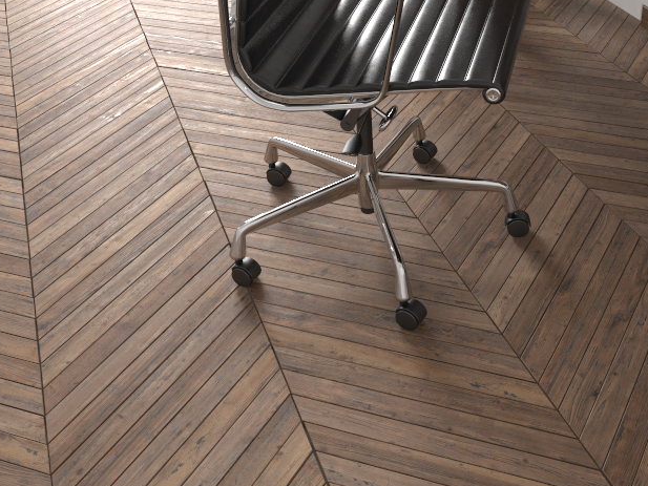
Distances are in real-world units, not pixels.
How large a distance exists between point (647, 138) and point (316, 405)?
4.11 feet

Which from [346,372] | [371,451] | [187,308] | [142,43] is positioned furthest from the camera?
[142,43]

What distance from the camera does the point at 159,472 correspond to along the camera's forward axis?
1.71m

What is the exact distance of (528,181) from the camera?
234 centimetres

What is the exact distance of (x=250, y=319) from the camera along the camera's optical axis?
6.57 ft

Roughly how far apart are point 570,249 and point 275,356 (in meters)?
0.71

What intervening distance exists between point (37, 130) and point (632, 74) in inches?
70.1

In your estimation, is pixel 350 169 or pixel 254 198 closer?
pixel 350 169

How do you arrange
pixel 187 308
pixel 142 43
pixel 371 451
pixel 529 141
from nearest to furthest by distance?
pixel 371 451, pixel 187 308, pixel 529 141, pixel 142 43

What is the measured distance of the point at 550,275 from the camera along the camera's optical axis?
2.04 meters

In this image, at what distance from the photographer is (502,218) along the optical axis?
222 centimetres

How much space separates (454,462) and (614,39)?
1810 millimetres

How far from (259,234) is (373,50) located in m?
0.61

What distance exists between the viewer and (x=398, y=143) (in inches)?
88.8

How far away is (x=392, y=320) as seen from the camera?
1966mm

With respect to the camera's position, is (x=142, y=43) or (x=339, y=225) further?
(x=142, y=43)

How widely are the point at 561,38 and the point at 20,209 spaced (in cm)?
175

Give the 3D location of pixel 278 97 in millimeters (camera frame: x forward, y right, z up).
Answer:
(1759, -86, 278)

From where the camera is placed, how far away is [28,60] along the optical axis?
122 inches

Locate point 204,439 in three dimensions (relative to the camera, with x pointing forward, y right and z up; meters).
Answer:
(1.76, -0.21, -0.35)

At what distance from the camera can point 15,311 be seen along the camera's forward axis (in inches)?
82.0

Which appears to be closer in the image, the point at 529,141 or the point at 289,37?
the point at 289,37

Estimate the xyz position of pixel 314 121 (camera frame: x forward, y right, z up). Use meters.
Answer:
(2.65, -0.03, 0.35)
